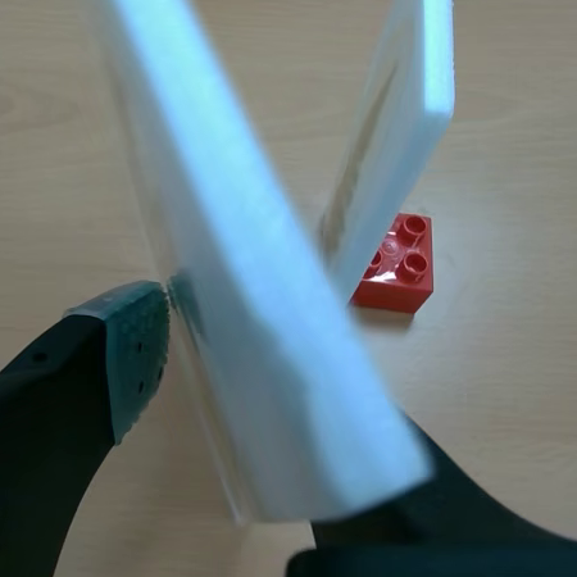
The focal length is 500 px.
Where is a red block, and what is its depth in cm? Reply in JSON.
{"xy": [399, 282], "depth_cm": 18.1}
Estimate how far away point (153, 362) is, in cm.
12.5
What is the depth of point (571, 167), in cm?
23.4
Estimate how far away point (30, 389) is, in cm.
7.8
